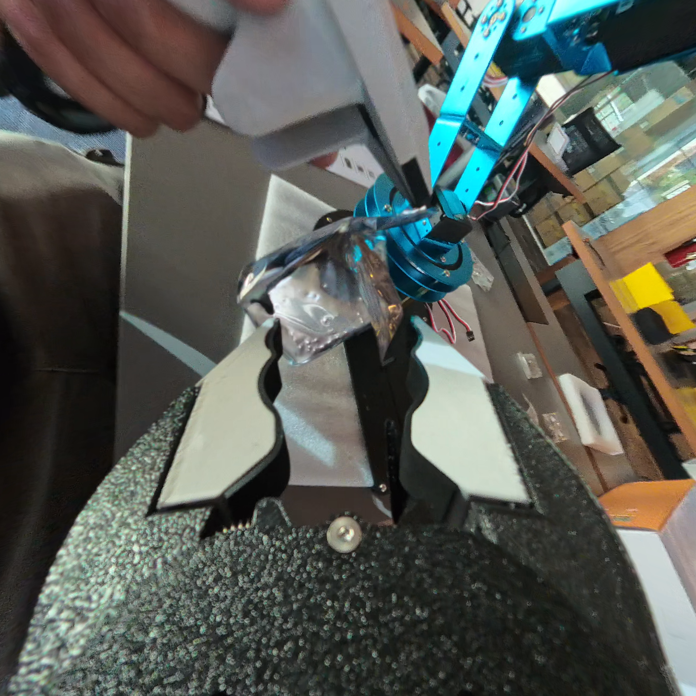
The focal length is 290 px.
- The white foam block near (587, 418) or the crumpled silver foil bag near (331, 286), which one's closer? Answer in a sentence.
- The crumpled silver foil bag sits closer.
- is point (154, 36) more distant from the lens than point (688, 558)
- no
- Now determine: point (357, 320) or point (248, 184), which is farther from the camera? Answer in a sentence.
- Point (248, 184) is farther.
